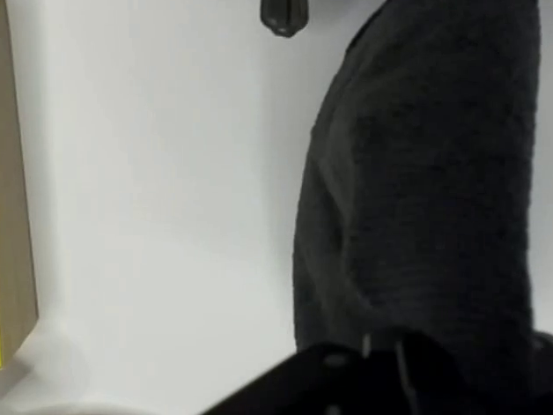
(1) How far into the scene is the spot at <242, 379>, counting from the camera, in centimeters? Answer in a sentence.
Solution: The estimated depth of the spot at <242, 379> from the camera is 39.9 centimeters.
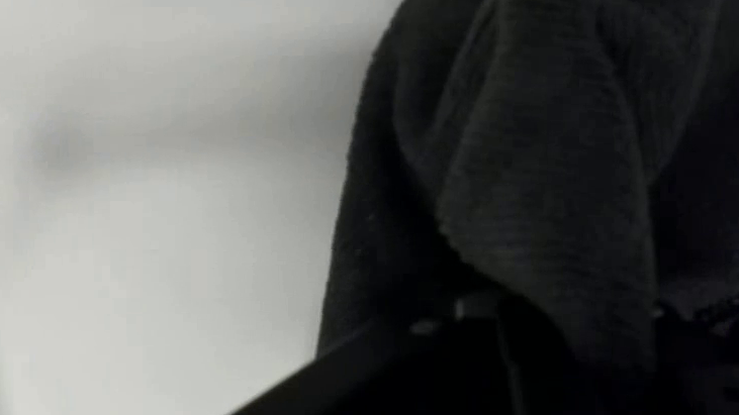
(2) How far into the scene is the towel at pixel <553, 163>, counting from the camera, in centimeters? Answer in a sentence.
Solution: The estimated depth of the towel at pixel <553, 163> from the camera is 11.4 centimeters.
